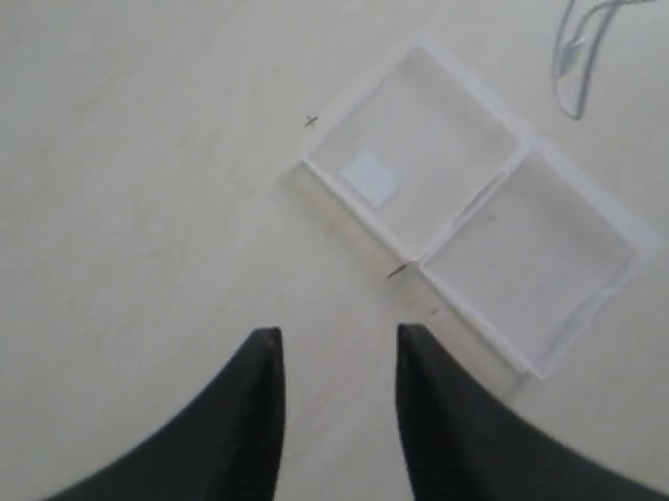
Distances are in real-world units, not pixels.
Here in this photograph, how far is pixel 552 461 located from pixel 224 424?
45mm

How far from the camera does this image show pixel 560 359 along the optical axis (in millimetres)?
311

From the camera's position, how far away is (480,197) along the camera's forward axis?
0.32 metres

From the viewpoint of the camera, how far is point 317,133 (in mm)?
321

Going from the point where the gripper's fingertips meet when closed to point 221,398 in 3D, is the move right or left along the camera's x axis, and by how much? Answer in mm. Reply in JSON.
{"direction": "left", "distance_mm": 20}

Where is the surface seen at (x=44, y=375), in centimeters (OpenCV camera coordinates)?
(-16.8, 8.7, 30.3)

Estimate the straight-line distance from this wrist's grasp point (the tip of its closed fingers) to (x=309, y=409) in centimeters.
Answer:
20.1

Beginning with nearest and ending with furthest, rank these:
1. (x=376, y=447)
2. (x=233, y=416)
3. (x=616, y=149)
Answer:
1. (x=233, y=416)
2. (x=376, y=447)
3. (x=616, y=149)

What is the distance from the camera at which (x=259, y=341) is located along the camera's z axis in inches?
4.21

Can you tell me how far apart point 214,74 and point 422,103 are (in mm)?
132

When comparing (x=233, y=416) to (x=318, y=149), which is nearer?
(x=233, y=416)

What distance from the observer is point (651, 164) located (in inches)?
12.81

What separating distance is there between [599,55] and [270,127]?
0.21 metres

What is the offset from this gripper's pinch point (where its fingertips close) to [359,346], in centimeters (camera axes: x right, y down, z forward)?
(1.4, 4.0, 18.9)

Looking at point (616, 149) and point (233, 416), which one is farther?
point (616, 149)

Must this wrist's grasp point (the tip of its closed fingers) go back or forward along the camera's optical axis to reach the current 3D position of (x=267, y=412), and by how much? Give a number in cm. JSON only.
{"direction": "back", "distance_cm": 2.5}

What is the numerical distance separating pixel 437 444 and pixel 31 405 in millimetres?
300

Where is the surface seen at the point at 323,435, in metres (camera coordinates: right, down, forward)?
(-0.005, 0.123, 0.304)

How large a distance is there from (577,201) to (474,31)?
0.13 m

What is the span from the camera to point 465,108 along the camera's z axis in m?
0.33

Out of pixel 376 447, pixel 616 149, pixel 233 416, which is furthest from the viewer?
pixel 616 149

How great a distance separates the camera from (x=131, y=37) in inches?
12.77

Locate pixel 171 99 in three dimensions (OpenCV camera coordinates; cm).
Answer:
(-10.0, -7.9, 32.1)

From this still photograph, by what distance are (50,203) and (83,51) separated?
0.10m

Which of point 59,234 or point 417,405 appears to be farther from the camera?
point 59,234

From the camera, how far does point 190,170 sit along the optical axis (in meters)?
0.32

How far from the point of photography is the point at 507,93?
32.7cm
